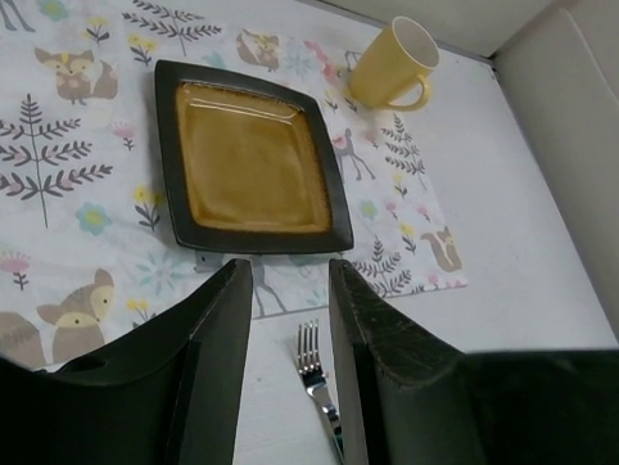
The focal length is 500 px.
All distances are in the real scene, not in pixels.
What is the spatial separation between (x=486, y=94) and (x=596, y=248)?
32.8 centimetres

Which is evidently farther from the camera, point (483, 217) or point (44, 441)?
point (483, 217)

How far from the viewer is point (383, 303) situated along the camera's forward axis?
10.4 cm

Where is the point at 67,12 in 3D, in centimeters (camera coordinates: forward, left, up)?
(45.6, 22.6, 20.5)

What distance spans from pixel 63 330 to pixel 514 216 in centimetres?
64.8

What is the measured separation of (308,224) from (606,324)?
57.9 cm

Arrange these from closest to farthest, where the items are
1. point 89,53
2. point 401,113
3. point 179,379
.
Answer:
1. point 179,379
2. point 89,53
3. point 401,113

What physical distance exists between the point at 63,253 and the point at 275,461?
22.9 cm

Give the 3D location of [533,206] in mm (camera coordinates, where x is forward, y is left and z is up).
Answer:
(820, -367, 43)

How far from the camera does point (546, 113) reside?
3.038 feet

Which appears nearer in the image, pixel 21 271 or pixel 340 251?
pixel 21 271

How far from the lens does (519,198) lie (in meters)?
0.80

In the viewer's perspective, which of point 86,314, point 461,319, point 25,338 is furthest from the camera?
point 461,319

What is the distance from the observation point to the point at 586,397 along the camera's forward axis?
3.2 cm

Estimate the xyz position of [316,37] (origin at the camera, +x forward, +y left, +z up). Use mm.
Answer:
(668, -10, 263)

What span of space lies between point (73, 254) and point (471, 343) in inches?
17.38

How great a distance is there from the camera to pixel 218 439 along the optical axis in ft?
0.31

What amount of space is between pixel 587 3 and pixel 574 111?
0.624ft

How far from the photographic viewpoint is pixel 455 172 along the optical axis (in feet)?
2.37

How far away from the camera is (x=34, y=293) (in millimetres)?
350

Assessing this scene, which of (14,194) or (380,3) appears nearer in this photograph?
(14,194)

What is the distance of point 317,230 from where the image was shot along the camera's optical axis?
50.7 centimetres

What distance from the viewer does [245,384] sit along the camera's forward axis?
1.362 ft
